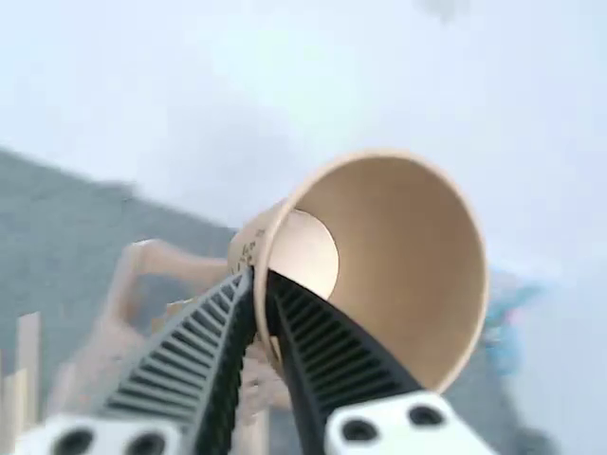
- For this image, determine the depth of point (602, 71).
- Roughly 44.9 cm from the viewpoint.
- Point (601, 276) vs point (53, 179): is the first one farther from the camera? Yes or no?
- Yes.
- Camera-to-point (141, 107) range?
- Maybe 41.7 cm.
- From this vantage point, how far off is point (299, 172)?
- Point (299, 172) sits about 49.8 cm away.
- How much distance lies between point (602, 71) and point (343, 84), point to point?
- Roughly 27.6 cm in a straight line.
- Could you estimate how far point (85, 307) is from the camera?
- Roughly 42.1 cm.
- Estimate the camera's range to point (343, 84).
- Depth: 42.9 cm.
